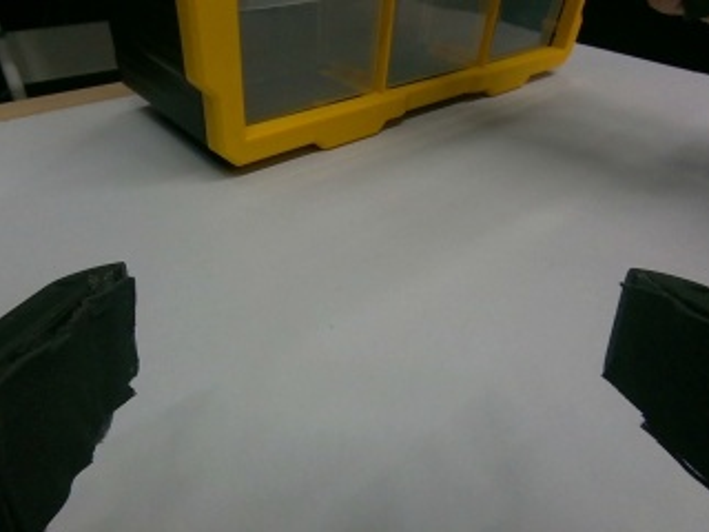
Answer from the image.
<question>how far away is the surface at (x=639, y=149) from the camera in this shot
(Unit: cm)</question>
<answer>36.3</answer>
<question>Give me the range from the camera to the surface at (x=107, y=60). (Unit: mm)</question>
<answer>1642</answer>
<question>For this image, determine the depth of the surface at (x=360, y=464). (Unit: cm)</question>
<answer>15.3</answer>
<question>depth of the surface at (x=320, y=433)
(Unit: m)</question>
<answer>0.160</answer>
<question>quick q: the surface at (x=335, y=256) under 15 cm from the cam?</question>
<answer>No</answer>
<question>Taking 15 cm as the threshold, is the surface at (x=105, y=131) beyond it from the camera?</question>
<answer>Yes</answer>
